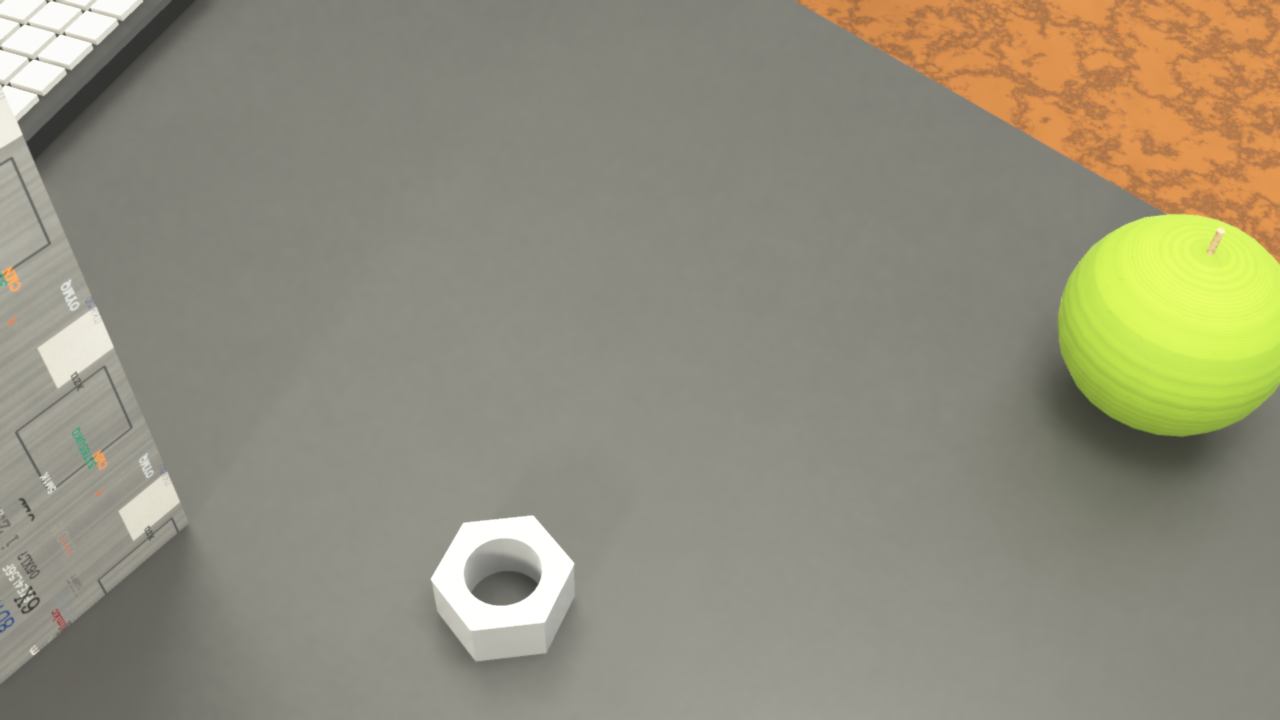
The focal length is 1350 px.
### Estimate, in the real 3D scene, the distance from the nut at pixel <498, 555> to the spot at pixel <1171, 50>. Answer in metres.
~1.944 m.

### How much more remote from the camera is the spot at pixel <138, 391> than the spot at pixel <64, 346>? Answer in metres.
~0.122 m.

### Do you think the spot at pixel <1171, 50> or the nut at pixel <498, 555> is closer to the camera?
The nut at pixel <498, 555>.

### Quick one: how much further out is the spot at pixel <1041, 304> than the spot at pixel <168, 690>? Answer in metres.
~0.112 m.

### between the spot at pixel <112, 487> and the spot at pixel <524, 65> which is further from camera
The spot at pixel <524, 65>.

### If you stretched a string from the spot at pixel <138, 391> straight to the spot at pixel <524, 65>, how long would it be? Answer in metres.
~0.232 m.

